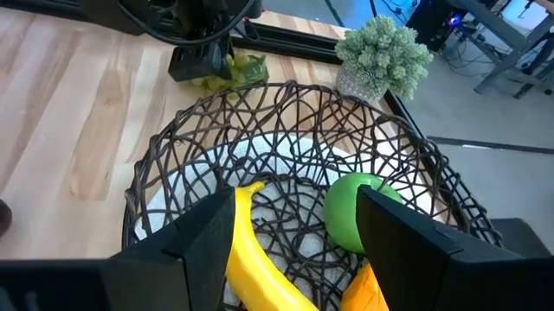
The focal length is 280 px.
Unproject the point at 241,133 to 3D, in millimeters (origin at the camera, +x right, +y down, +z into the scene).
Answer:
(-36, -23, 308)

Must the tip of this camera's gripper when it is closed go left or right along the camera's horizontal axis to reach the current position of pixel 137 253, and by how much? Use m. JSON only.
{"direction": "left", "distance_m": 0.040}

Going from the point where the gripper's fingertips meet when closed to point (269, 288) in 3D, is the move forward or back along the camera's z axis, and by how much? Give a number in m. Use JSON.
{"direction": "forward", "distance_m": 0.113}

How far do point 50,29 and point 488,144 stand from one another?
2.664 metres

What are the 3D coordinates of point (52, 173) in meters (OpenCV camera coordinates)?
(-0.227, 0.019, 0.285)

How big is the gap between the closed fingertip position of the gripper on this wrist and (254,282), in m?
0.144

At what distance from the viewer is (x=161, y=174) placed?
0.229m

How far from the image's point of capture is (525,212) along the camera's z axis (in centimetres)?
177.9

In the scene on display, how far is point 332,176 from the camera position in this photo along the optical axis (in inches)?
14.32

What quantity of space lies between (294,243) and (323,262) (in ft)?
0.115

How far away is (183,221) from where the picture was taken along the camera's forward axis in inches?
2.98

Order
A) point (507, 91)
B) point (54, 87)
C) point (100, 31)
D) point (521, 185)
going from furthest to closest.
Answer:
point (507, 91) → point (521, 185) → point (100, 31) → point (54, 87)

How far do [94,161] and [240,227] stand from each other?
0.184 meters

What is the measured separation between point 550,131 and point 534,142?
409 millimetres

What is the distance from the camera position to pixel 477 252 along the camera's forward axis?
0.194 feet

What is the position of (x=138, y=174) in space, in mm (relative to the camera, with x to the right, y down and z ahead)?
(-92, 13, 189)

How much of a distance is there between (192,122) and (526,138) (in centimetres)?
303.3

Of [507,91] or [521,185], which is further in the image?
[507,91]

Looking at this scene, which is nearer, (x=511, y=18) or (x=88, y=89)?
(x=88, y=89)

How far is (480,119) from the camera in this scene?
2380 mm

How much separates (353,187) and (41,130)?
1.134 feet

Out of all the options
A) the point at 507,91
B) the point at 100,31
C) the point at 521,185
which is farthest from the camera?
the point at 507,91

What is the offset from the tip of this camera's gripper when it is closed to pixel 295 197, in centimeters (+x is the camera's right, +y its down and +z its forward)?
(1.5, 3.4, 23.4)

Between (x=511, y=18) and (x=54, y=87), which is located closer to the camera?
(x=54, y=87)

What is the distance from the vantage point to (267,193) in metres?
0.334

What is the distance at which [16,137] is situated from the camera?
29.9cm

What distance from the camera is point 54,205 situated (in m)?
0.266
